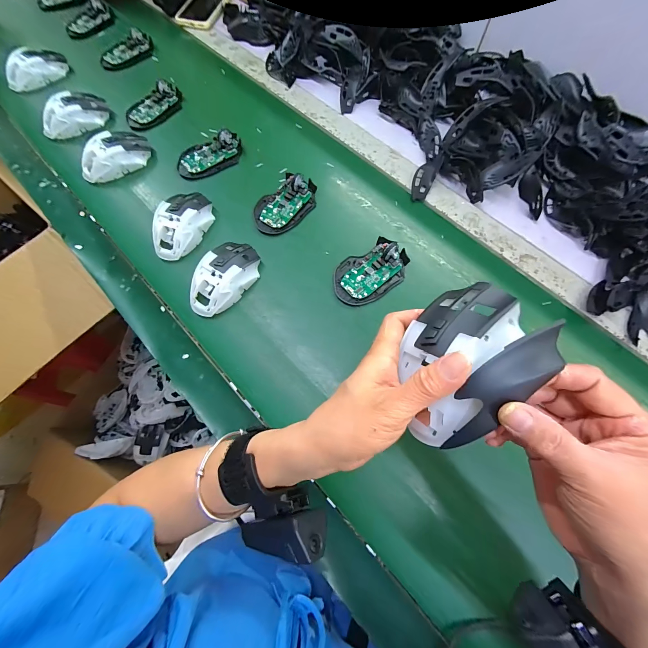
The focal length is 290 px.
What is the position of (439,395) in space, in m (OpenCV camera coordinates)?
(0.067, 0.041, 0.166)

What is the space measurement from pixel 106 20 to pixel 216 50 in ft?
0.92

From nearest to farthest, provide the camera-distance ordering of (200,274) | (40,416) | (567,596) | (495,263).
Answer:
(567,596), (200,274), (495,263), (40,416)

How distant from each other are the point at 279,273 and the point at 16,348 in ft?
3.58

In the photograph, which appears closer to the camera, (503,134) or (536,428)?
(536,428)

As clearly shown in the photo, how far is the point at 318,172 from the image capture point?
0.48m

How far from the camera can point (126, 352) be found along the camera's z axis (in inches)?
28.64

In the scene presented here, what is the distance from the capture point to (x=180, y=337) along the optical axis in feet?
1.24

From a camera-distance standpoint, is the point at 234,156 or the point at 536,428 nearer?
the point at 536,428

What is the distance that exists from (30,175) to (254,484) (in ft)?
2.06

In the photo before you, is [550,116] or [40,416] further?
[40,416]

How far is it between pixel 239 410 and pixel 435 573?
269 millimetres

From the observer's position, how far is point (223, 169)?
484 millimetres

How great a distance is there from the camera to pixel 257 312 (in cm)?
39.6

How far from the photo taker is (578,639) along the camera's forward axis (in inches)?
6.93

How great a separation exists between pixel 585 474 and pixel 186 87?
2.614 ft

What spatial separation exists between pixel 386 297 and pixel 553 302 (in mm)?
230

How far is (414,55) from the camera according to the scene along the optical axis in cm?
54.3

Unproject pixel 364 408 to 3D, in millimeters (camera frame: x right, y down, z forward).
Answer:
(25, 51, 174)

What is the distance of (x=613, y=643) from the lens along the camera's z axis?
16.8 centimetres

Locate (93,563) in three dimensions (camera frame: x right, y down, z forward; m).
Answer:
(-0.139, 0.144, 0.172)

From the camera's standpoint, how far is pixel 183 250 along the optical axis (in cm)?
41.7

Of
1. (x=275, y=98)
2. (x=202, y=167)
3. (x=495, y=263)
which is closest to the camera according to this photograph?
(x=495, y=263)
